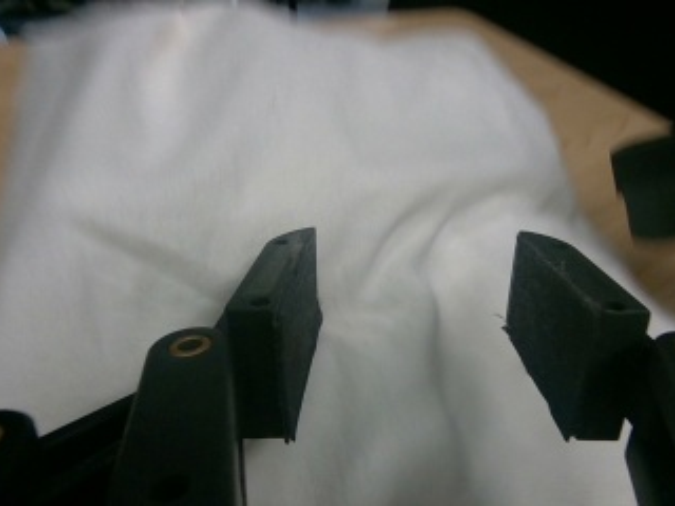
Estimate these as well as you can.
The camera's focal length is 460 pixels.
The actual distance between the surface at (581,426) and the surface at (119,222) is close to 19.7 centimetres.
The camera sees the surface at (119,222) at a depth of 21.0 centimetres.
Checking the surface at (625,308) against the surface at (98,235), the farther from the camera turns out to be the surface at (98,235).
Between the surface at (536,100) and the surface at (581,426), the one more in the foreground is the surface at (581,426).
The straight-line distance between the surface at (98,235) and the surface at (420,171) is 16.9 centimetres.
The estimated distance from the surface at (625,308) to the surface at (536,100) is 37.5 centimetres.
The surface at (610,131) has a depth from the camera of 36.7 centimetres.
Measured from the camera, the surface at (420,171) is 26.7 centimetres away.
